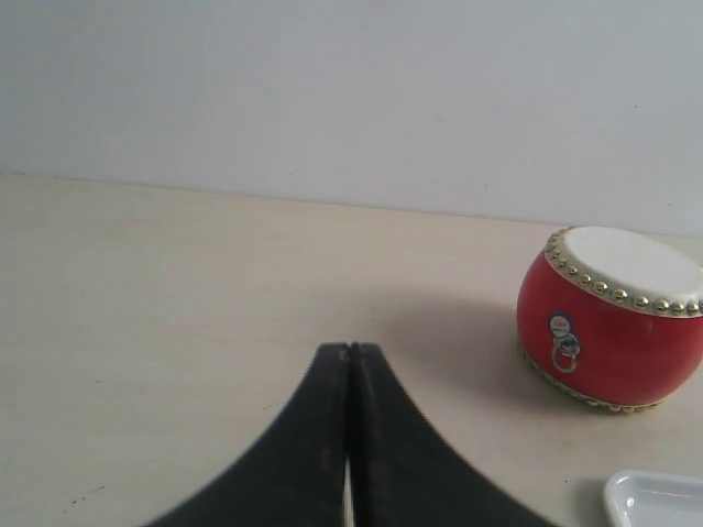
So how far away from us is pixel (294, 179) in this picture, in millimetres?
686

So how far away from us is pixel (571, 264) in this picture, in millimetres?
403

So how far away from us is pixel (632, 248) in this picture, in millimetres?
432

So how far away from us is pixel (34, 379) in this picture, in millimetres?
380

So how far away from us is pixel (315, 130) in this picture, in millimetres?
651

So how far away from us is pixel (614, 32) in this picture, in millimetres?
603

